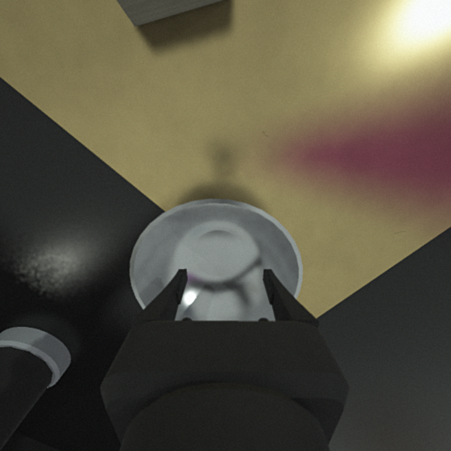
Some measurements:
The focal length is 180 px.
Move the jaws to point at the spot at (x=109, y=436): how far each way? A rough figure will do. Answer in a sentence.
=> Aligning the claw with the spot at (x=109, y=436) in the gripper frame takes 8 inches left and 14 inches down.
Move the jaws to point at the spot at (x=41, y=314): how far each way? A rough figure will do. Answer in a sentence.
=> Aligning the claw with the spot at (x=41, y=314) in the gripper frame takes 8 inches left and 3 inches down.
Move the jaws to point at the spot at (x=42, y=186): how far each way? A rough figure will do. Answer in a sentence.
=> Aligning the claw with the spot at (x=42, y=186) in the gripper frame takes 6 inches left and 2 inches up.
